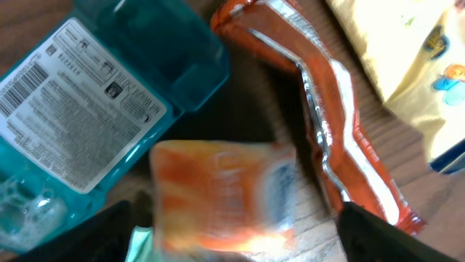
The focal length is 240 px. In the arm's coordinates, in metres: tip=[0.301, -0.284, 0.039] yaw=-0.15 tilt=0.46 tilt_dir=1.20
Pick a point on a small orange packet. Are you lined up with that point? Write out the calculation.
Small orange packet: at (226, 196)
Where the gripper would land: (229, 204)
Gap right in the image ≈ -0.001 m
Gap up in the image ≈ 0.003 m
Image right, in the arm's axes = (cos(yaw), sin(yaw)) = (cos(-0.15), sin(-0.15)) = (0.989, -0.149)
Image up, in the arm's axes = (-sin(yaw), cos(yaw)) = (0.149, 0.989)
Move = gap right × image right + gap up × image up = -0.001 × (0.989, -0.149) + 0.003 × (0.149, 0.989) = (-0.001, 0.003) m
Goal = tip + move = (0.301, -0.284) + (-0.001, 0.003) = (0.300, -0.281) m
Distance to move = √((-0.001)² + 0.003²) = 0.003 m
Lined up (within 0.02 m)? 0.003 < 0.02, so yes
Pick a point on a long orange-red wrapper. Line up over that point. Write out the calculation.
Long orange-red wrapper: at (341, 131)
Where the gripper would land: (229, 204)
Gap right in the image ≈ 0.056 m
Gap up in the image ≈ 0.034 m
Image right, in the arm's axes = (cos(yaw), sin(yaw)) = (cos(-0.15), sin(-0.15)) = (0.989, -0.149)
Image up, in the arm's axes = (-sin(yaw), cos(yaw)) = (0.149, 0.989)
Move = gap right × image right + gap up × image up = 0.056 × (0.989, -0.149) + 0.034 × (0.149, 0.989) = (0.060, 0.025) m
Goal = tip + move = (0.301, -0.284) + (0.060, 0.025) = (0.361, -0.259) m
Distance to move = √(0.060² + 0.025²) = 0.065 m
Lined up to begin with (within 0.02 m)? 0.065 ≥ 0.02, so no
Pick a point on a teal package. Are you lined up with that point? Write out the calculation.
Teal package: at (95, 109)
Where the gripper would land: (229, 204)
Gap right in the image ≈ -0.059 m
Gap up in the image ≈ 0.043 m
Image right, in the arm's axes = (cos(yaw), sin(yaw)) = (cos(-0.15), sin(-0.15)) = (0.989, -0.149)
Image up, in the arm's axes = (-sin(yaw), cos(yaw)) = (0.149, 0.989)
Move = gap right × image right + gap up × image up = -0.059 × (0.989, -0.149) + 0.043 × (0.149, 0.989) = (-0.052, 0.051) m
Goal = tip + move = (0.301, -0.284) + (-0.052, 0.051) = (0.249, -0.233) m
Distance to move = √((-0.052)² + 0.051²) = 0.073 m
Lined up (within 0.02 m)? 0.073 ≥ 0.02, so no
